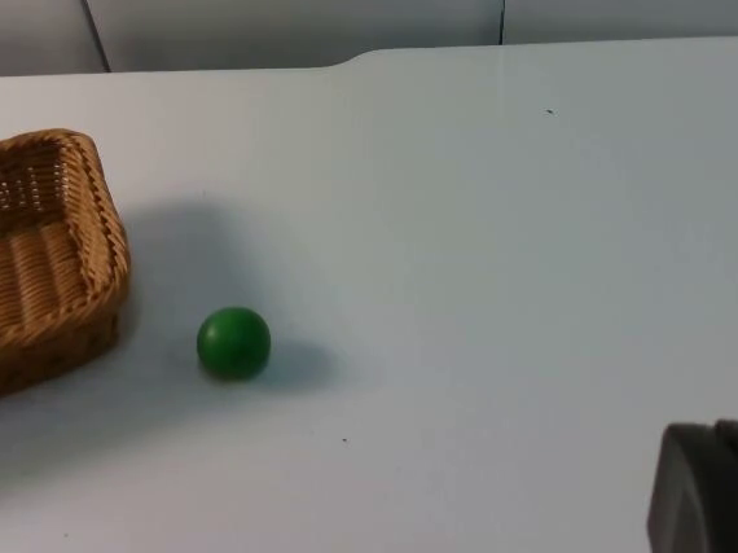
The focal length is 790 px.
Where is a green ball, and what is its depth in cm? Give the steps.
Pixel: (234, 336)
Opposite edges: (197, 343), (269, 343)
Apparent size = 269 - 197 = 72 px
True size ~ 4.2 cm
Depth = focal length * true size / apparent size = 790 * 4.2 / 72 = 46.1 cm
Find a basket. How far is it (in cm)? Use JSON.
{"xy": [65, 254], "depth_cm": 55.0}
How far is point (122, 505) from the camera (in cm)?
42.6
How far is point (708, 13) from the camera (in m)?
0.77
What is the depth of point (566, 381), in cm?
47.7
